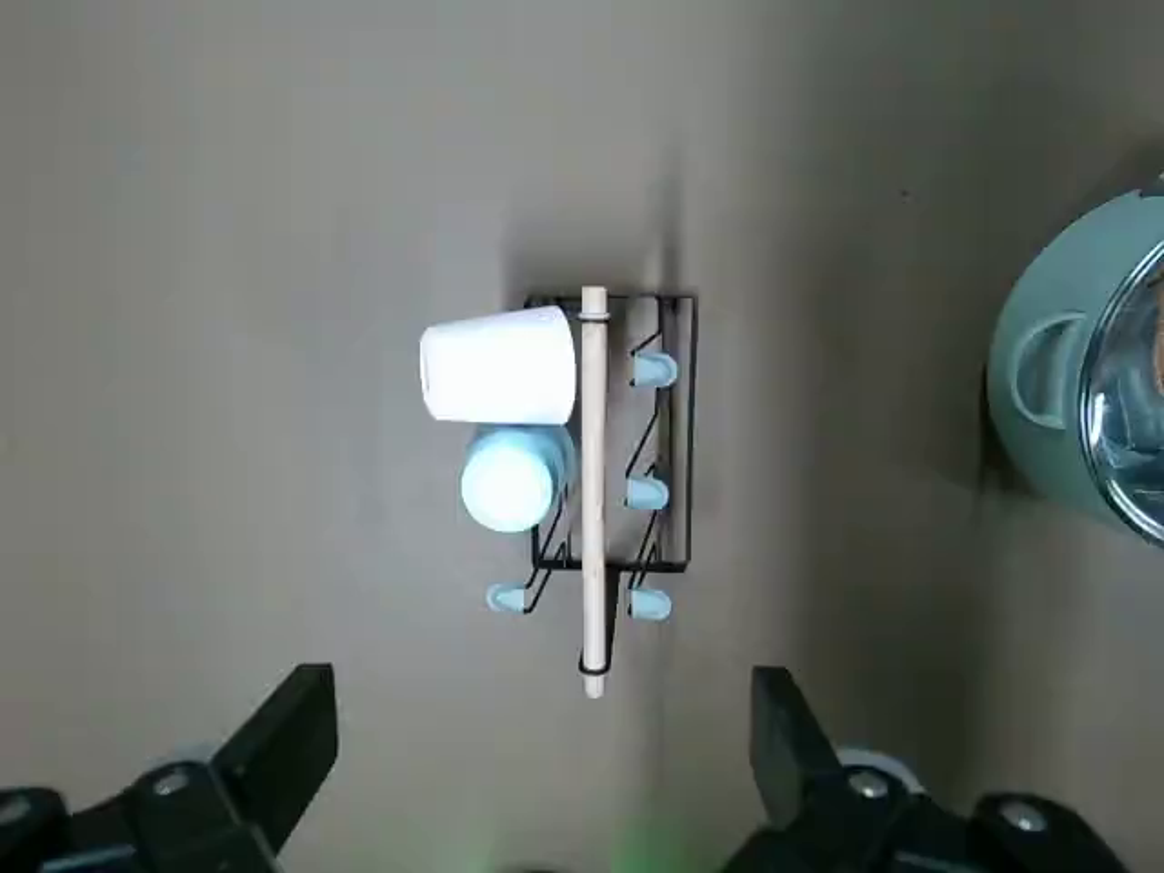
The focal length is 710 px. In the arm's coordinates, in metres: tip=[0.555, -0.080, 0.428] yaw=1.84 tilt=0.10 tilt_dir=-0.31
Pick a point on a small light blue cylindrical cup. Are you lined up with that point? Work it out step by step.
Small light blue cylindrical cup: pixel (519, 468)
Spot straight below the gripper: (601, 444)
Gap right in the picture ≈ -0.049 m
Gap up in the picture ≈ -0.017 m
Picture right, in the arm's axes = (cos(yaw), sin(yaw)) = (cos(1.84), sin(1.84)) = (-0.266, 0.964)
Picture up, in the arm's axes = (-sin(yaw), cos(yaw)) = (-0.964, -0.266)
Move = gap right · picture right + gap up · picture up = -0.049 · (-0.266, 0.964) + (-0.017) · (-0.964, -0.266) = (0.029, -0.043) m
Target = tip + move = (0.555, -0.080) + (0.029, -0.043) = (0.584, -0.123) m
Distance to move = √(0.029² + (-0.043)²) = 0.052 m
Lined up (within 0.02 m)? 0.052 ≥ 0.02, so no
